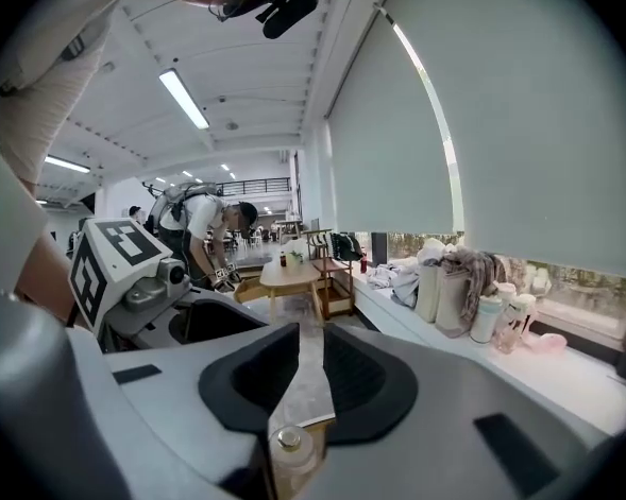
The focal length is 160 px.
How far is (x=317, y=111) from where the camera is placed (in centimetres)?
211.4

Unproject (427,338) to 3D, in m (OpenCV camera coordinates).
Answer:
(0.522, 0.405, 0.590)

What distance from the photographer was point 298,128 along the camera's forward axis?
2.965m

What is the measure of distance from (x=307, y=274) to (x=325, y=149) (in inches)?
81.30

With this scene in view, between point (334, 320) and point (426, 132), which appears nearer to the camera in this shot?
point (426, 132)

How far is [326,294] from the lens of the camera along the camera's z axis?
1.506 metres

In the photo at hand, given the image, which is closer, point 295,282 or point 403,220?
point 403,220

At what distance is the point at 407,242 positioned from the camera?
4.648 feet

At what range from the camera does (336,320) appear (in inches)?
55.83

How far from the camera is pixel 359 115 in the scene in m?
1.281

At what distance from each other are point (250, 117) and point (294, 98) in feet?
3.062

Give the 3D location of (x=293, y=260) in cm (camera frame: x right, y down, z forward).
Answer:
(-21.9, 12.2, 182.2)

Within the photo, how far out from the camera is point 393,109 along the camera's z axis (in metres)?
0.834

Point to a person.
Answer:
(219, 229)

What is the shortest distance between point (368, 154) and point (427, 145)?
70.6 centimetres

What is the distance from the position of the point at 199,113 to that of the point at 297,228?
298.1 cm

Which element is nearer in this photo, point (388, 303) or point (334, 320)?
point (388, 303)

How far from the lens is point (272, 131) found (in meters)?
2.930
